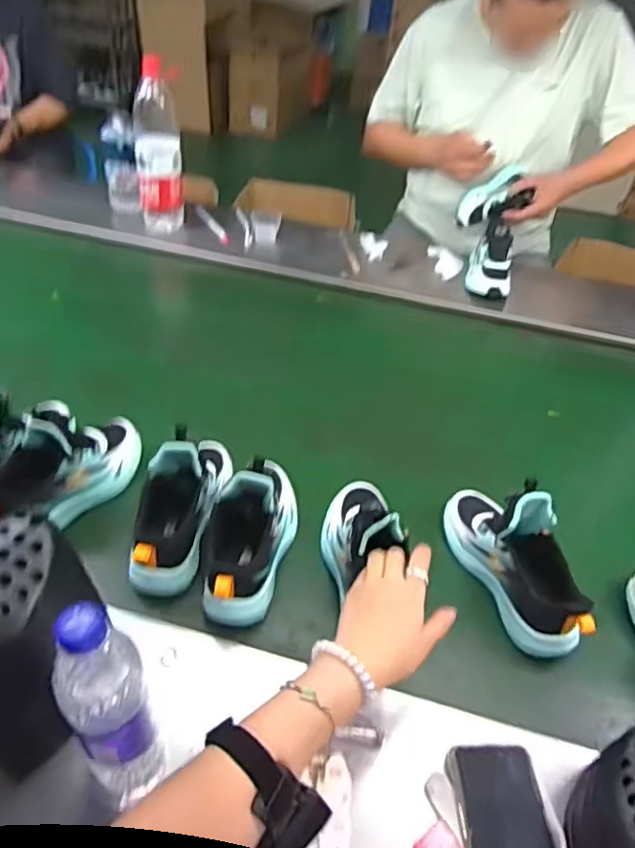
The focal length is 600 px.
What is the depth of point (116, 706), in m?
0.439
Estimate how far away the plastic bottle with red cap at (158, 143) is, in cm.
121.0
